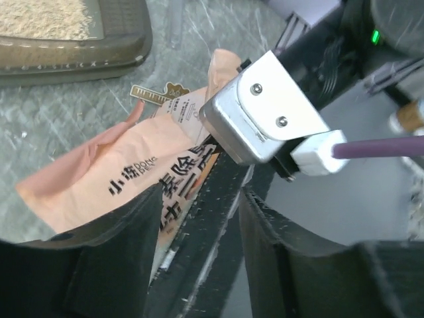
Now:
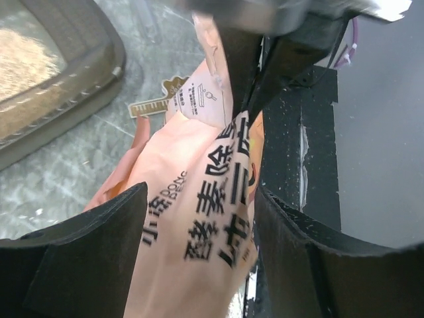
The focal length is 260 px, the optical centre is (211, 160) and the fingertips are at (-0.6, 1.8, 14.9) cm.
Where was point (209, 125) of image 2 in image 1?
[186, 135]
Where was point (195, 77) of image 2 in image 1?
[193, 96]
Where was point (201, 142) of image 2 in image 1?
[175, 144]
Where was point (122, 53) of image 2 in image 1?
[148, 47]
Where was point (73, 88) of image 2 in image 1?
[100, 55]
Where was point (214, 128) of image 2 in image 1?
[188, 139]
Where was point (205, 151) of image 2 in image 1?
[176, 153]
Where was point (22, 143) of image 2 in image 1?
[37, 76]
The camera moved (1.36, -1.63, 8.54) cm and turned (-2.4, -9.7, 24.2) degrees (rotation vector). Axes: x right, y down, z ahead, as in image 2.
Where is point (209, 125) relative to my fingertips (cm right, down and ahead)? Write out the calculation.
Same point in image 1: (186, 135)
Lens distortion: small
Corrected for the turn = (186, 135) rotated by (2.4, 9.7, -24.2) degrees = (218, 128)
Parallax in x = 218 - 209 = 9 px, too small to triangulate
Depth: about 22.1 cm
Right of the camera = (x - centre x) * depth / focal length = (209 - 211) * 22.1 / 260 = -0.2 cm
Down from the camera = (y - centre y) * depth / focal length = (125 - 160) * 22.1 / 260 = -3.0 cm
Offset = (right, down, depth) - fingertips = (-0.2, -3.0, 22.1) - (-0.6, 1.8, 14.9) = (0.4, -4.8, 7.2) cm
Between the fingers? no
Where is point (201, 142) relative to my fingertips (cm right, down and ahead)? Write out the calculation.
Same point in image 1: (175, 144)
Lens distortion: too large to triangulate
Depth: about 20.8 cm
Right of the camera = (x - centre x) * depth / focal length = (201 - 211) * 20.8 / 260 = -0.8 cm
Down from the camera = (y - centre y) * depth / focal length = (142 - 160) * 20.8 / 260 = -1.4 cm
Offset = (right, down, depth) - fingertips = (-0.8, -1.4, 20.8) - (-0.6, 1.8, 14.9) = (-0.2, -3.2, 5.9) cm
Between the fingers? no
